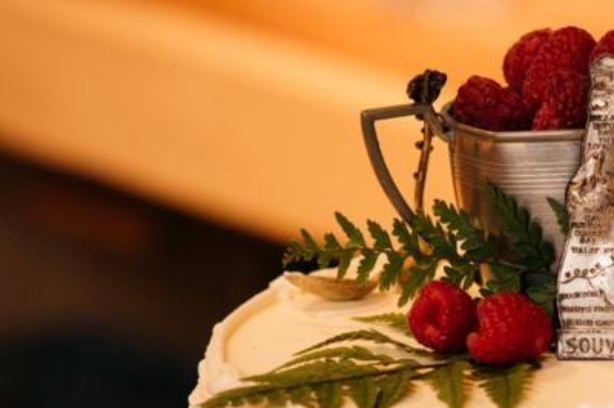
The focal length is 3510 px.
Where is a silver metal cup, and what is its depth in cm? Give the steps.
Location: (482, 164)
Edge pixels: (363, 138), (568, 181)
Apparent size = √((568 − 363)² + (181 − 138)²) = 209 px
Physical size ≈ 5.7 cm
Distance from the camera = focal length × physical size / apparent size = 3510 × 5.7 / 209 = 95.7 cm
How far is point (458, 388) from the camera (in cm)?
90.5
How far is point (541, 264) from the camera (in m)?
0.959
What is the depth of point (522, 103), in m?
0.960
